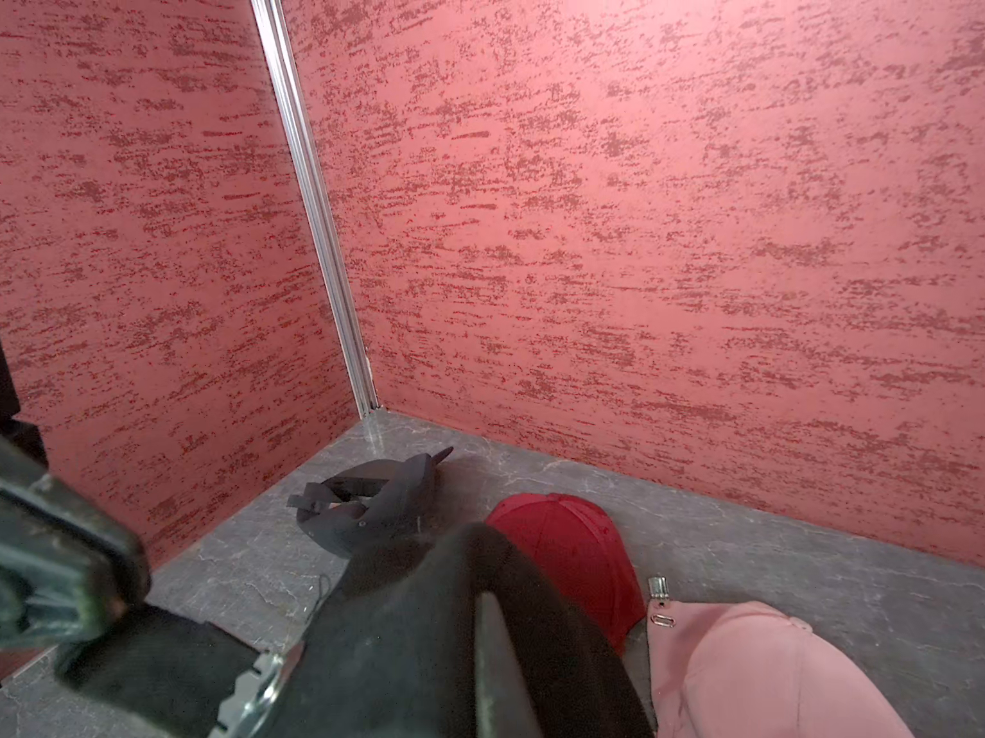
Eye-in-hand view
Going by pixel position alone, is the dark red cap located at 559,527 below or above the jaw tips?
Above.
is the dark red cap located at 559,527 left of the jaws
No.
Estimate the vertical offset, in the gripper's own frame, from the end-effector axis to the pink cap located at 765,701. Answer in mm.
278 millimeters down.
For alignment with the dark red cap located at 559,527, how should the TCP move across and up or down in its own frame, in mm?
92 millimeters to the right / 242 millimeters down.
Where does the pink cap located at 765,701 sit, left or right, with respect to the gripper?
Right.
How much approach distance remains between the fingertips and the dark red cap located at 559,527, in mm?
273 millimeters.
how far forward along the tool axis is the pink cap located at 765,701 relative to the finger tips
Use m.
0.137 meters.
